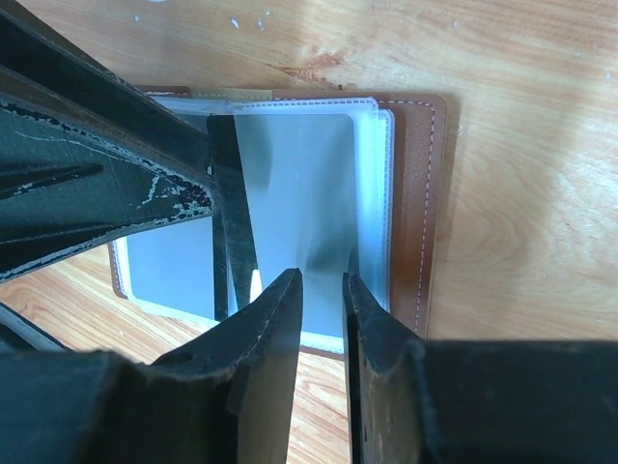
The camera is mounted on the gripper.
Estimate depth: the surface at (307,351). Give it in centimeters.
17.5
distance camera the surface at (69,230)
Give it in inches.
4.9
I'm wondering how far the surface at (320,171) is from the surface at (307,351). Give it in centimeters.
7.8
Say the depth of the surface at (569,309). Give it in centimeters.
12.3
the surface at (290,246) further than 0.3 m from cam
No.
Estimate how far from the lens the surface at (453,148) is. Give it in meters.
0.126
